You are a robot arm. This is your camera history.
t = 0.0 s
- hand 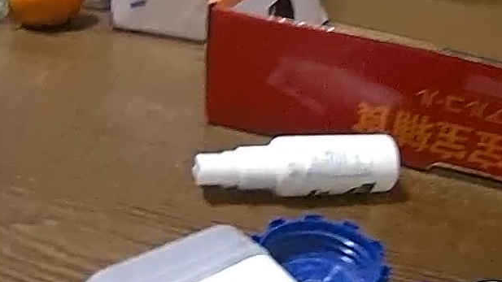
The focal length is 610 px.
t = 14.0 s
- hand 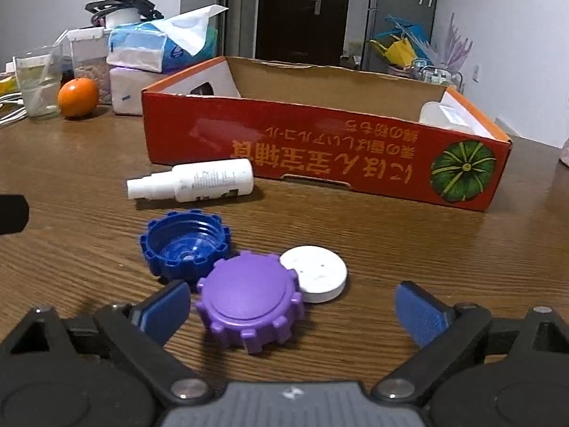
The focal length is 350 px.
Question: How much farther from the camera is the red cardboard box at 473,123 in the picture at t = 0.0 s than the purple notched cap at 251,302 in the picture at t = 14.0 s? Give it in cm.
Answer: 14.9 cm

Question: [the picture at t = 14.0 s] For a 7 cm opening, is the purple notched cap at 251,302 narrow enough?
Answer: Yes

